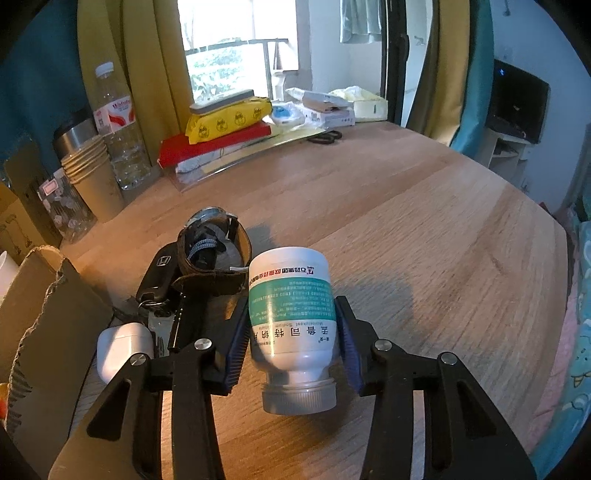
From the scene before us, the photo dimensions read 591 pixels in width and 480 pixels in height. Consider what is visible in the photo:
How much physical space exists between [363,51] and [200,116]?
2.187 meters

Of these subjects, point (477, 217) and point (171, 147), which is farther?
point (171, 147)

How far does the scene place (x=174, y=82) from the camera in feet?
0.925

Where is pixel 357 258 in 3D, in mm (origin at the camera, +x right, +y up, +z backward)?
(51, -13, -174)

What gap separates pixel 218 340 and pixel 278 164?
257 millimetres

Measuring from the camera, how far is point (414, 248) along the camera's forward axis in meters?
0.174

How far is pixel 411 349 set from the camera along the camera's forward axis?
11.8 centimetres

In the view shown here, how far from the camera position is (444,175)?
0.254m

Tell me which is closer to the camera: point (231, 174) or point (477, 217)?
point (477, 217)

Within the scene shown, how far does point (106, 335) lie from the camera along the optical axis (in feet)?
0.365

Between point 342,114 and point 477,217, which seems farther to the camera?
point 342,114

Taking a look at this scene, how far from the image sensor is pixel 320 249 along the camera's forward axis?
0.604ft

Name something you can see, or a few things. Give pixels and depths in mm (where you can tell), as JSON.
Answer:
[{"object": "brown-strapped watch", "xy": [214, 259], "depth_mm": 172}, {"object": "water bottle", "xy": [118, 126]}, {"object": "car key", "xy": [157, 277], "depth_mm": 149}, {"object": "white earbud case", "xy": [124, 345], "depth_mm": 107}, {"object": "green label", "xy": [292, 314], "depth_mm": 95}]

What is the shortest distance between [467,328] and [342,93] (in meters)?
0.474

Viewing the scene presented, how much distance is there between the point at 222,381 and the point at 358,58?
8.231ft

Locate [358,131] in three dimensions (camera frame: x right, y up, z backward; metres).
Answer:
(0.120, 0.202, -0.369)

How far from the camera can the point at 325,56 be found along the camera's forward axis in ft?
5.419

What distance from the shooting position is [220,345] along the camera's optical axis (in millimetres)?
82
